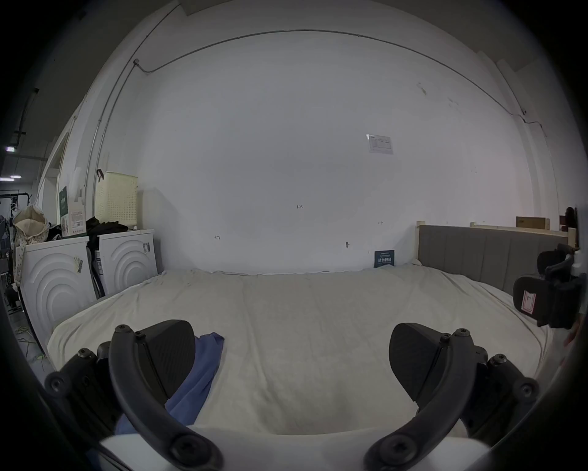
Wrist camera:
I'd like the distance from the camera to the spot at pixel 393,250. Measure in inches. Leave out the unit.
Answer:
48
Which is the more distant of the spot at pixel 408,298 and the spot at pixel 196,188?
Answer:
spot at pixel 196,188
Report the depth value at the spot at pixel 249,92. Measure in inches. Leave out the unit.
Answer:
45
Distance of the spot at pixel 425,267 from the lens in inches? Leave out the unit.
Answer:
37
